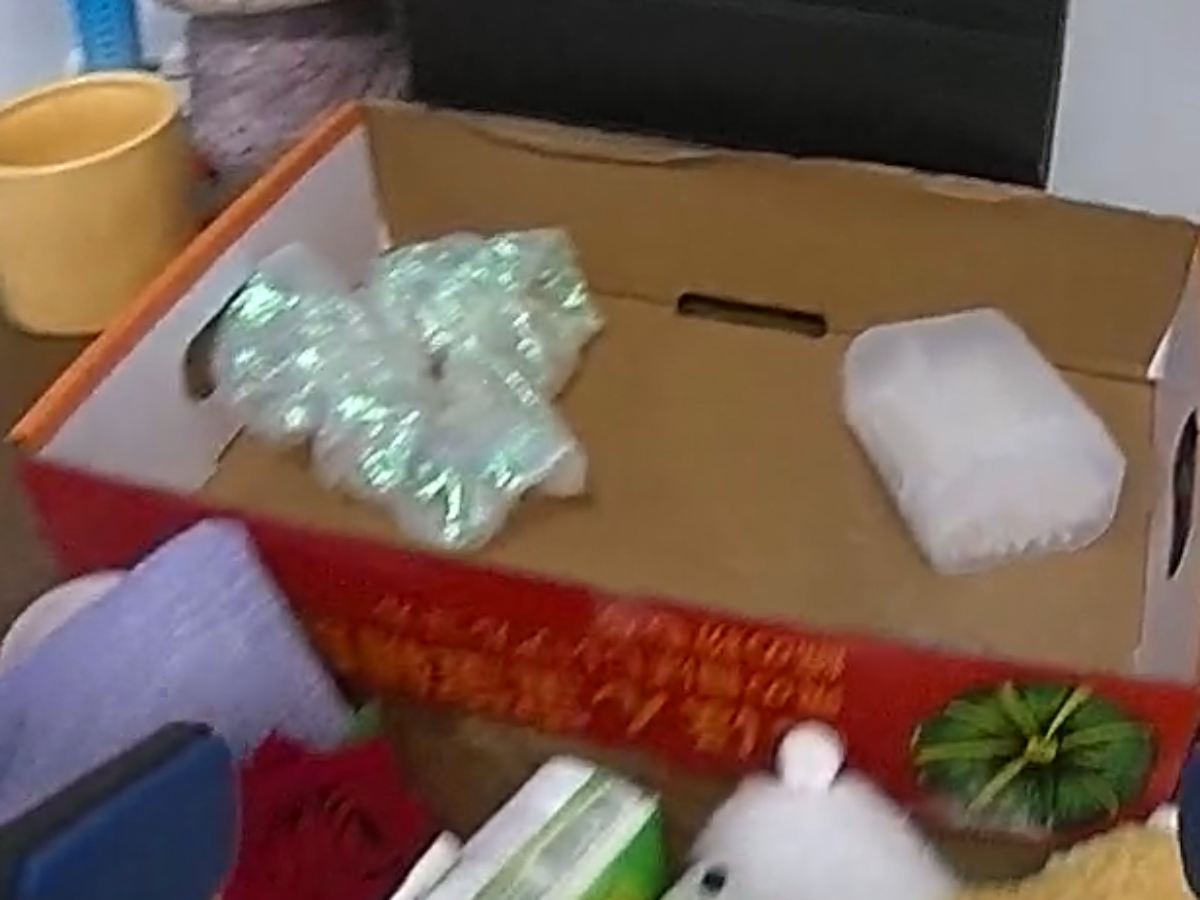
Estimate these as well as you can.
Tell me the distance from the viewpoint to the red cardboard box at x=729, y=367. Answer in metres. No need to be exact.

0.53 m.

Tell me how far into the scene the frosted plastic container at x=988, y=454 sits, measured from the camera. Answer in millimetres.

436 mm.

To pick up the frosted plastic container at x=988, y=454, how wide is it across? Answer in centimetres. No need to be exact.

7 cm.

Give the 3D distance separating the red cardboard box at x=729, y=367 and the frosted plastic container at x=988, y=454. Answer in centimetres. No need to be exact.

13 cm.

